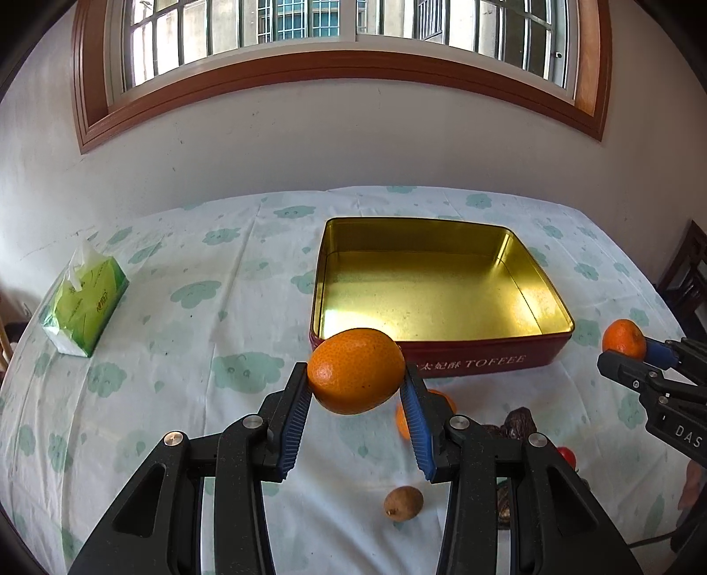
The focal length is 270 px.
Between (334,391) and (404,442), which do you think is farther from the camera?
(404,442)

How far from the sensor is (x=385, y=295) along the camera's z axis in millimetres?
284

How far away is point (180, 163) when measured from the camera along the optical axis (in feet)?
1.640

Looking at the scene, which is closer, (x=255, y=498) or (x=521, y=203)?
(x=255, y=498)

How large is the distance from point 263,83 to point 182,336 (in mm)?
514

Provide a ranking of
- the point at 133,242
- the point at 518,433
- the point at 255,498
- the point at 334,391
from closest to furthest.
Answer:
1. the point at 255,498
2. the point at 334,391
3. the point at 518,433
4. the point at 133,242

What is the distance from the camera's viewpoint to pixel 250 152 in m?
0.518

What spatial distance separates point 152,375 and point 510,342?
0.319m

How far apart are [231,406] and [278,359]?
5.9 centimetres

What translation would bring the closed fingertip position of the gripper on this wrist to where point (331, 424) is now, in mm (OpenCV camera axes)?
(-17, 58, 57)

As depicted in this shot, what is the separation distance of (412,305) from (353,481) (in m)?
0.177

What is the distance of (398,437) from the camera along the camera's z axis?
0.180 meters

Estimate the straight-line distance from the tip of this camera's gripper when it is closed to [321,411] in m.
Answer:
0.086

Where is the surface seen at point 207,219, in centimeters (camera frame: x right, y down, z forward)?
(-26.0, -14.1, 41.3)

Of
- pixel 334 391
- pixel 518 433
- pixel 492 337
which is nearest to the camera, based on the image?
pixel 334 391

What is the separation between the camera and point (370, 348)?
0.103 m

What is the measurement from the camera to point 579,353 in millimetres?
223

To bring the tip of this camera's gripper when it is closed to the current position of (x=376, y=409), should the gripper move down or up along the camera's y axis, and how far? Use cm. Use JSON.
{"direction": "down", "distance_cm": 5.0}

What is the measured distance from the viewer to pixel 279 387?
0.208 metres

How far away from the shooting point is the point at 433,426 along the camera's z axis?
0.070 m

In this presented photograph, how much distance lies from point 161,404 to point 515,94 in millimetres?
846

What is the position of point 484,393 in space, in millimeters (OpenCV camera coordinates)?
(110, 80, 201)

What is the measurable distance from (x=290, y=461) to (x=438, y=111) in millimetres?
660

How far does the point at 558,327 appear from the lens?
8.51 inches

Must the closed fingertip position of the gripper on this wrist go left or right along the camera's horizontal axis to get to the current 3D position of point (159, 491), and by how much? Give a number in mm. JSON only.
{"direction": "left", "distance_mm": 50}

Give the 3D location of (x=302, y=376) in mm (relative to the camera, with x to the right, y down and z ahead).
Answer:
(-20, 30, 101)

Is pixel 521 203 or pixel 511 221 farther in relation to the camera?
pixel 521 203
